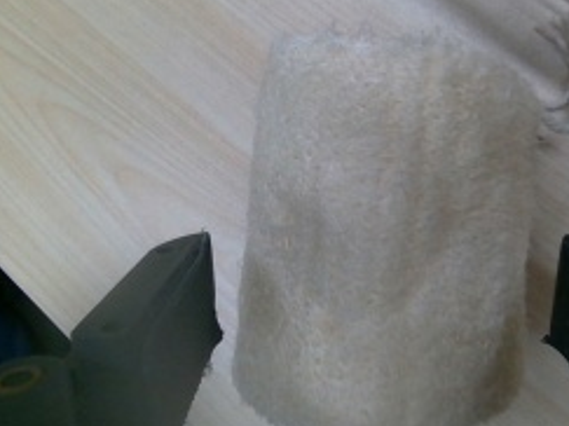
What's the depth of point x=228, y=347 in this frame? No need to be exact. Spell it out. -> eighteen centimetres
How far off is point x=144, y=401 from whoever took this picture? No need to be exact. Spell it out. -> seven centimetres
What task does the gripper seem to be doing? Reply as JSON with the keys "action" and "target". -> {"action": "reaching to grasp", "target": "pale fuzzy object"}
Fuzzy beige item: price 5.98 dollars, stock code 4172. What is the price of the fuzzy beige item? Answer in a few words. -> 5.98 dollars
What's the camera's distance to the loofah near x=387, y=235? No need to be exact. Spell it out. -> eight centimetres
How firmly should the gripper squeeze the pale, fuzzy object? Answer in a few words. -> Gently, since it looks soft
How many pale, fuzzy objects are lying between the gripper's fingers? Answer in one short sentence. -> There is one pale, fuzzy object between the fingers.
